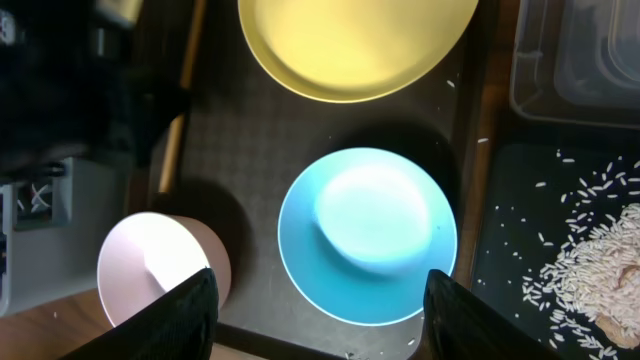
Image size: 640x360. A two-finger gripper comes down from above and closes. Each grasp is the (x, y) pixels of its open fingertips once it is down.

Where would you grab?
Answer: [[290, 292], [344, 245]]

